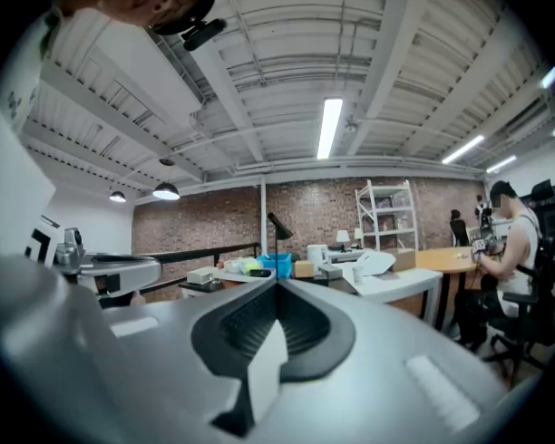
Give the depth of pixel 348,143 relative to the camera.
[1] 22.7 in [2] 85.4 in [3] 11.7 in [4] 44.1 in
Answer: 2
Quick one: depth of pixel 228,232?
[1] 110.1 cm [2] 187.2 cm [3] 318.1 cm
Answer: 3
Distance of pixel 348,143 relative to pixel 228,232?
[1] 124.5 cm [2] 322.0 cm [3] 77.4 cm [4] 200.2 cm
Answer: 2
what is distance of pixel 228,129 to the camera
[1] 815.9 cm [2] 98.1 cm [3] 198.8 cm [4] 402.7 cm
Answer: 3
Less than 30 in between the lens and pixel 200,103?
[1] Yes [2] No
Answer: 2
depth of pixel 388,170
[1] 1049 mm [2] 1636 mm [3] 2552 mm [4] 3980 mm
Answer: 3
